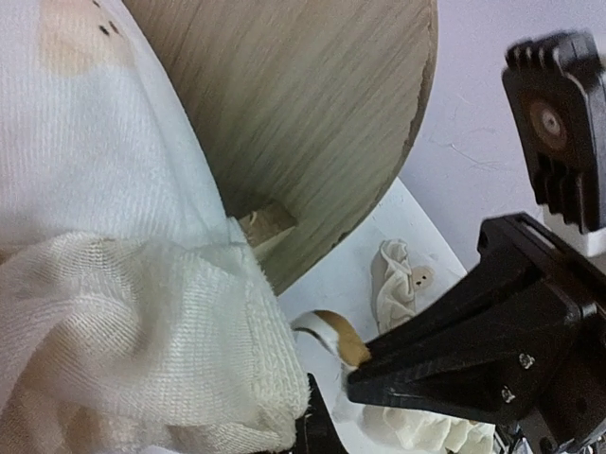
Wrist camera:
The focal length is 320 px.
the depth at the point at (240, 173), in cm?

roughly 13.7 cm

What's the camera's distance to the point at (222, 98), in cm?

roughly 13.0 cm

Looking at this photo, what's the depth of the point at (317, 47), in cm?

roughly 9.7 cm

How far from the point at (436, 243) is the point at (481, 287), in cm?

roughly 42.2 cm

Camera distance of the point at (481, 287), in cm?

roughly 10.1 cm

